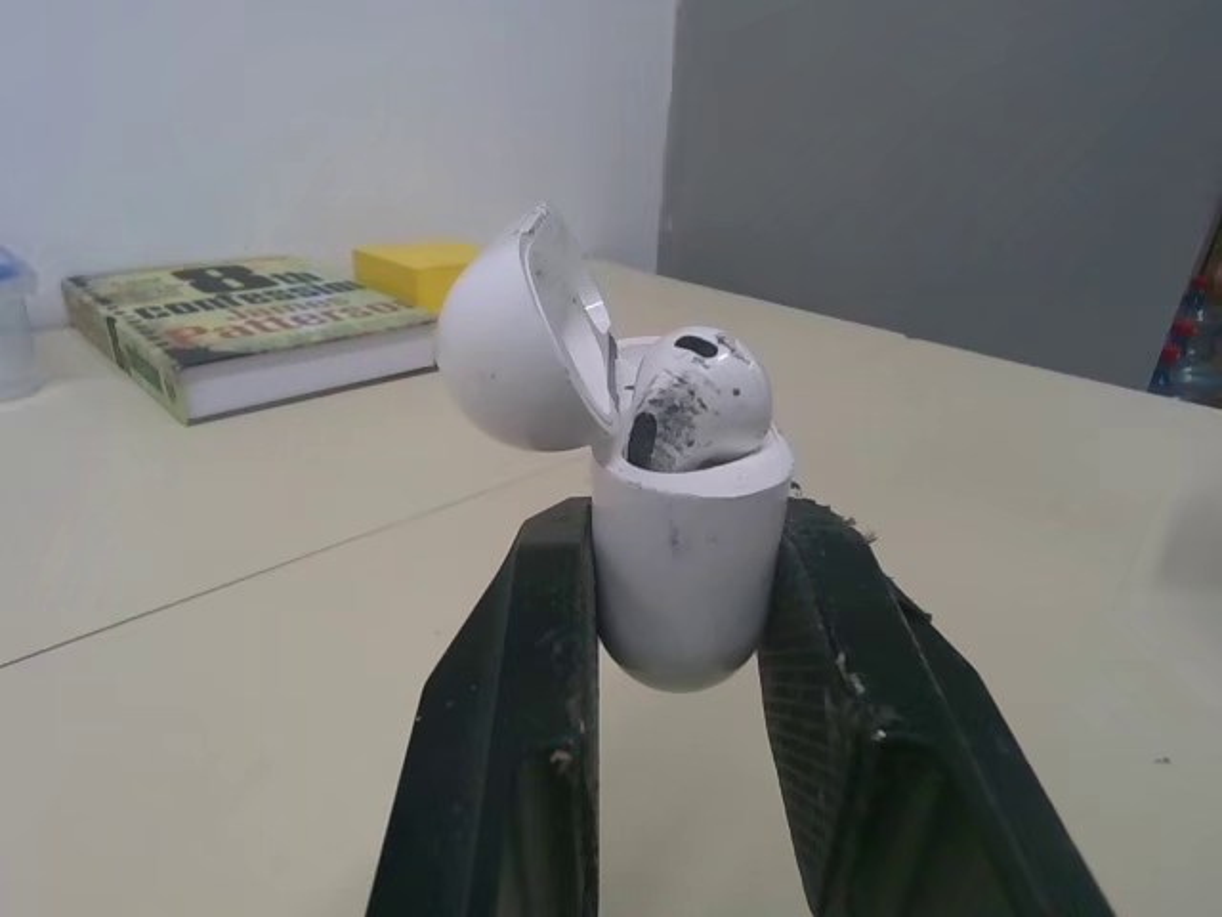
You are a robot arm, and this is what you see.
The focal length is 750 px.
the earbud near (701, 396) grip opening (centimeters):
1.3
depth reading for the lid near (524, 325) (centimeters):
6.7
